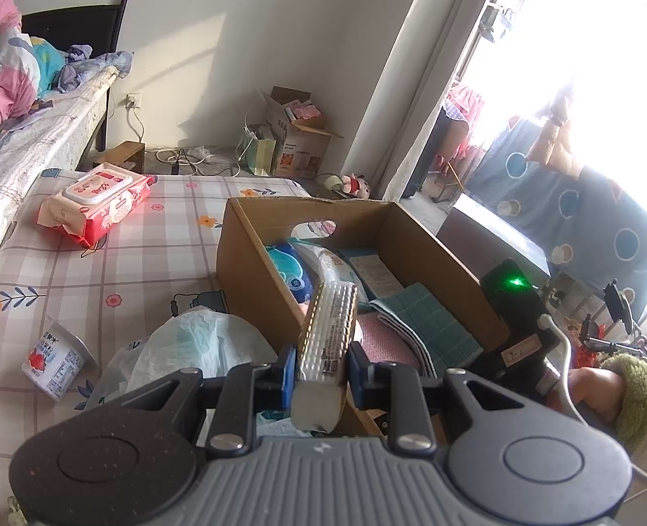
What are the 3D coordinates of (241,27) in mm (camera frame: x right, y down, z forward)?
(-460, -1354, 1403)

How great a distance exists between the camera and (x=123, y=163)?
1.17 m

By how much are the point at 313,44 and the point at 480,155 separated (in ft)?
5.32

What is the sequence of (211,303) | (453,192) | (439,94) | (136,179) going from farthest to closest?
(453,192), (439,94), (136,179), (211,303)

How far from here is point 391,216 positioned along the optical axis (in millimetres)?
522

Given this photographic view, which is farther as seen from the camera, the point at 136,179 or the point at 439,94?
the point at 439,94

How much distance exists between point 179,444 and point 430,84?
184.2cm

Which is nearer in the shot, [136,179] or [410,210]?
[136,179]

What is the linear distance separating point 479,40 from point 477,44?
61 millimetres

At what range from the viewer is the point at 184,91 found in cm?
153.1

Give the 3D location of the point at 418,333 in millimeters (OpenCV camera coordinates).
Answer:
(136, 100, 433)

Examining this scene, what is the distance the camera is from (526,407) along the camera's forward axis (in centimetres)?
6.2

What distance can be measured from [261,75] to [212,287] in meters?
1.76

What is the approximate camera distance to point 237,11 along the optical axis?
4.336ft

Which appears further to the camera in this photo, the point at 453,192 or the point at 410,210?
the point at 453,192

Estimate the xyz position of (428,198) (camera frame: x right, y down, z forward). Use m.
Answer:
(0.850, -0.526, 2.455)

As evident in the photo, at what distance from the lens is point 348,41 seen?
155.2cm

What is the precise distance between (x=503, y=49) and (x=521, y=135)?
77.8cm

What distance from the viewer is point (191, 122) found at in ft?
5.53

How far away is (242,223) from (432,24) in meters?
1.70

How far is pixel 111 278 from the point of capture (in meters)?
0.34

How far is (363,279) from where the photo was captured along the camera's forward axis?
18.52 inches

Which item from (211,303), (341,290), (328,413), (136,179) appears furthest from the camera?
(136,179)
